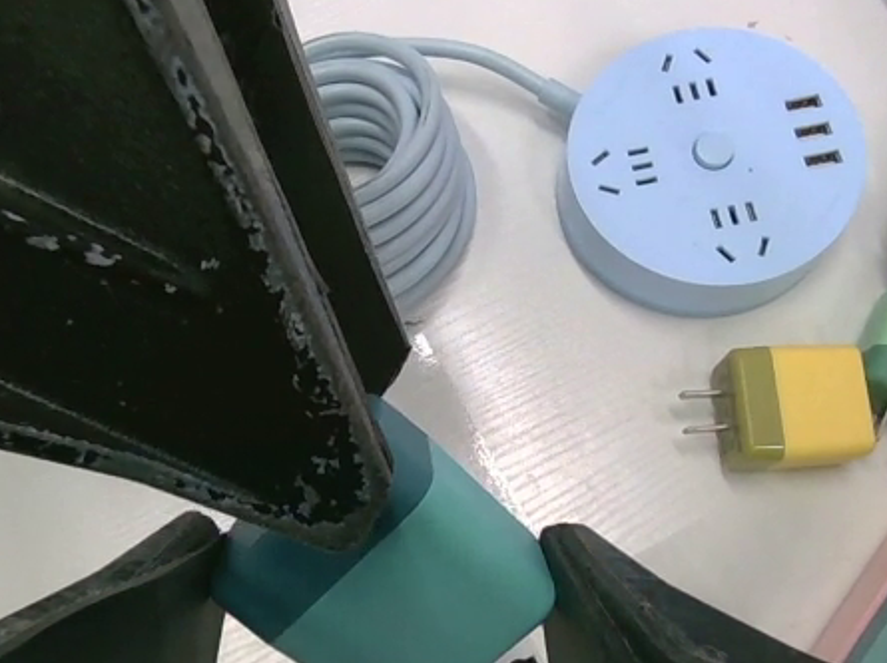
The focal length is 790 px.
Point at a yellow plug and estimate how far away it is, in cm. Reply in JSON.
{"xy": [790, 405], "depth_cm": 26.4}
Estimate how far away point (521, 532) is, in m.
0.137
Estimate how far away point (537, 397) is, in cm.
30.1
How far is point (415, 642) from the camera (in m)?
0.128
